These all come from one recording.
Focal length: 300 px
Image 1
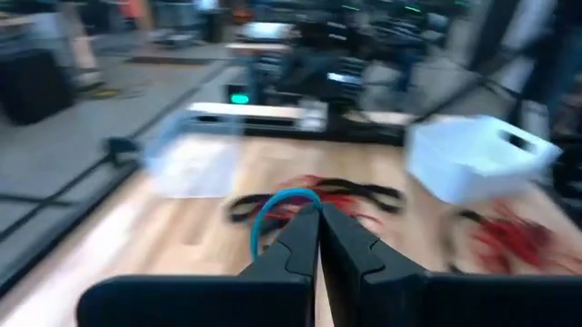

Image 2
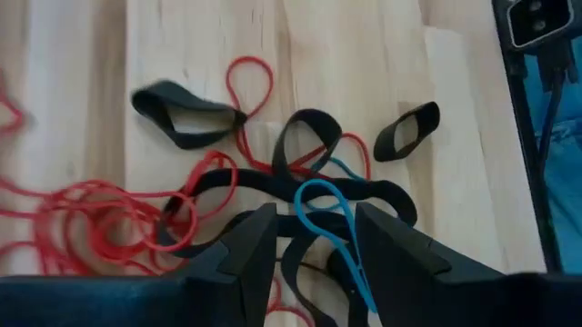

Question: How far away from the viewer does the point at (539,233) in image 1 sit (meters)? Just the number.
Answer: 0.39

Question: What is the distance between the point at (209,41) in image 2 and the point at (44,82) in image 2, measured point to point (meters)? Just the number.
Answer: 0.09

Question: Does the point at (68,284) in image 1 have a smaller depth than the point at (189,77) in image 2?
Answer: No.

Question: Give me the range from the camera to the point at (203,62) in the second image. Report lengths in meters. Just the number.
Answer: 0.18

